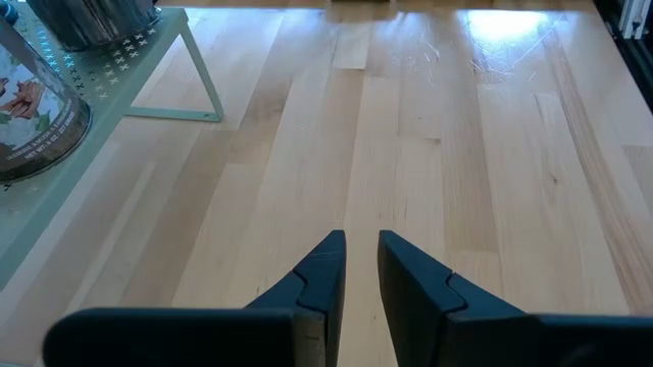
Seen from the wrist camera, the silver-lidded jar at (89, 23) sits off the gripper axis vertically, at 3 in up.
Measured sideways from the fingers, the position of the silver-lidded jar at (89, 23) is 7 in left.
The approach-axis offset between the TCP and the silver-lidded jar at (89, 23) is 7 in.
